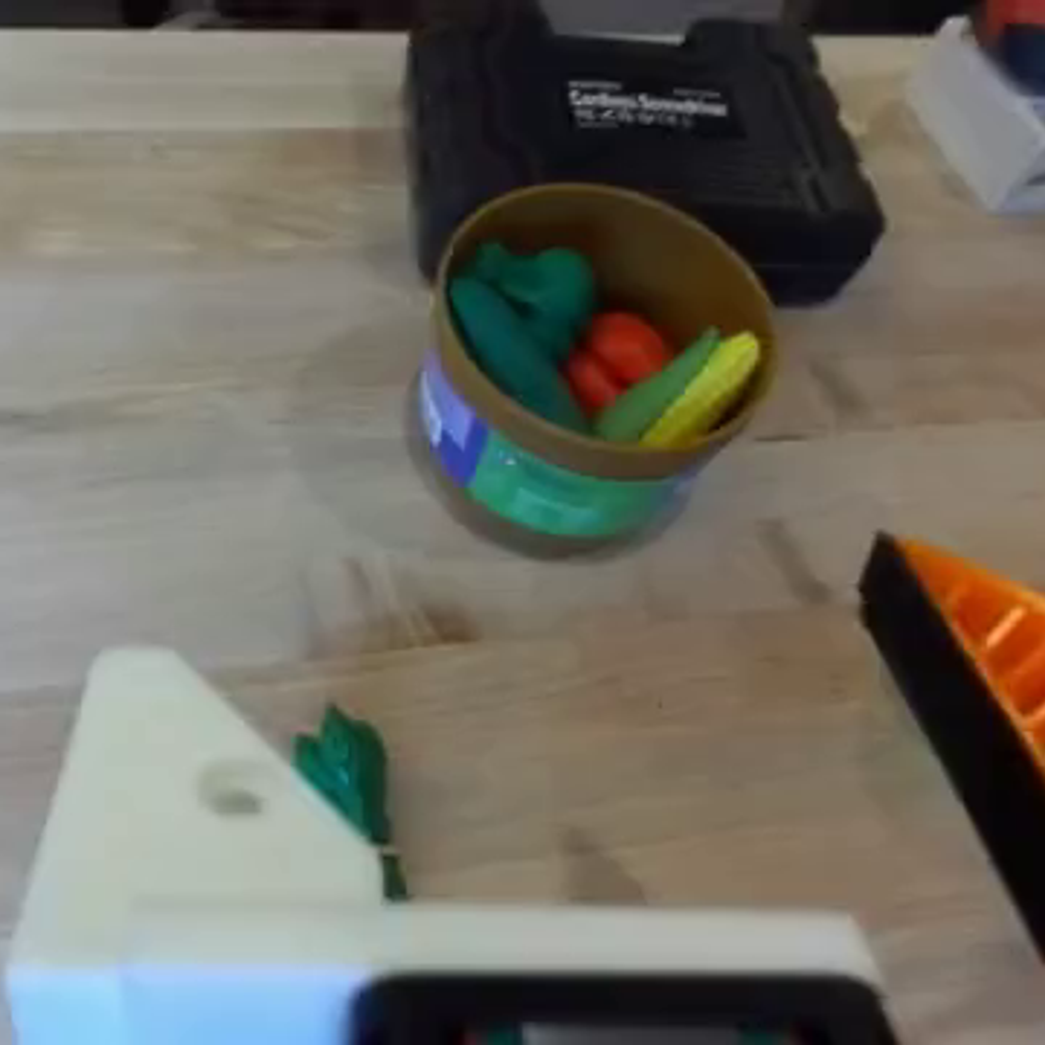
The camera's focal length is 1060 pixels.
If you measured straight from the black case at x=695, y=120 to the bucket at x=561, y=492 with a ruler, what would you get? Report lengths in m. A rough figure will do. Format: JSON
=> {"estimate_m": 0.25}
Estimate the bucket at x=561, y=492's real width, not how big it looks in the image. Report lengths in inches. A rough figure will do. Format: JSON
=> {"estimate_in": 5}
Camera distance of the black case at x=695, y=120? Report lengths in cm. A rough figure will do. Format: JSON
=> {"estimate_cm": 54}
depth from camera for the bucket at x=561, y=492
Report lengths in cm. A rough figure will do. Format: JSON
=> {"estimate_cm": 41}
